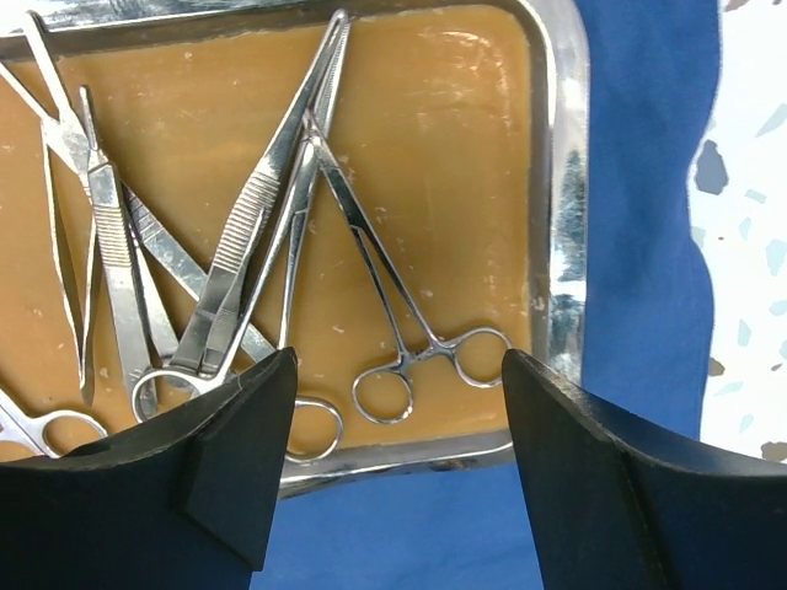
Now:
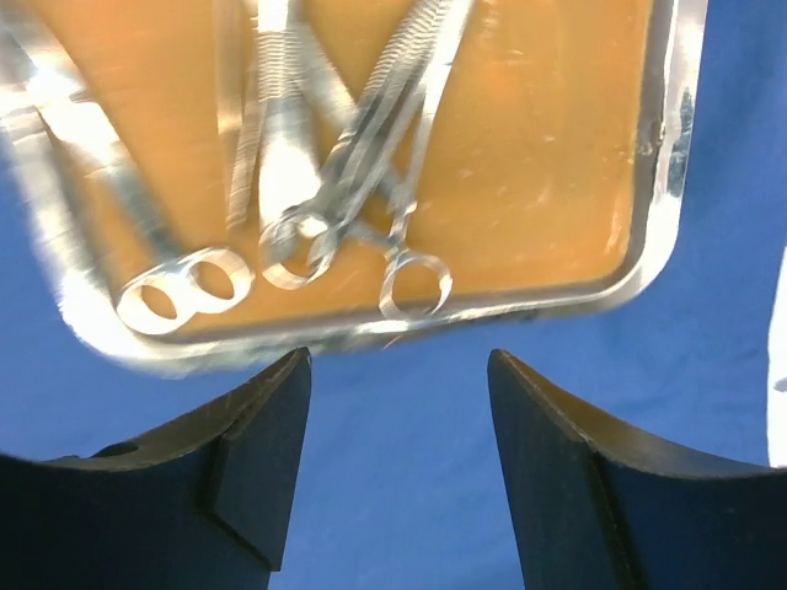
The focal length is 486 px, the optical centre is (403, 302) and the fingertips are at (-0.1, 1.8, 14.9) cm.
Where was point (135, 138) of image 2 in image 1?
out of view
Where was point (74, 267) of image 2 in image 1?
out of view
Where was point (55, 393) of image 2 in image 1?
out of view
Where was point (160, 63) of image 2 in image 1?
out of view
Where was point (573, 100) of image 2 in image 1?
[451, 254]
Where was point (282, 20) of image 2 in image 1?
[114, 197]
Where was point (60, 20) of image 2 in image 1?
out of view
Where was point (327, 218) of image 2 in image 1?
[200, 372]
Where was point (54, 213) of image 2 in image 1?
out of view
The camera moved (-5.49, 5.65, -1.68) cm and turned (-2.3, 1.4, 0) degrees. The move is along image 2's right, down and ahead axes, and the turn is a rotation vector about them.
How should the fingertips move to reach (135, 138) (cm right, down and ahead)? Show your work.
Same point in image 1: out of view, so can't triangulate
Estimated depth ≈ 18.3 cm
Right of the camera ≈ -10.2 cm
Down from the camera ≈ -6.3 cm
Offset = (right, down, depth) - fingertips = (-10.2, -6.3, 18.3) - (-0.1, 1.8, 14.9) = (-10.1, -8.1, 3.4) cm
Between the fingers? no
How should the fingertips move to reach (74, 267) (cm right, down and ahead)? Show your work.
Same point in image 1: out of view, so can't triangulate
Estimated depth ≈ 19.5 cm
Right of the camera ≈ -13.4 cm
Down from the camera ≈ -1.4 cm
Offset = (right, down, depth) - fingertips = (-13.4, -1.4, 19.5) - (-0.1, 1.8, 14.9) = (-13.3, -3.2, 4.6) cm
Between the fingers? no
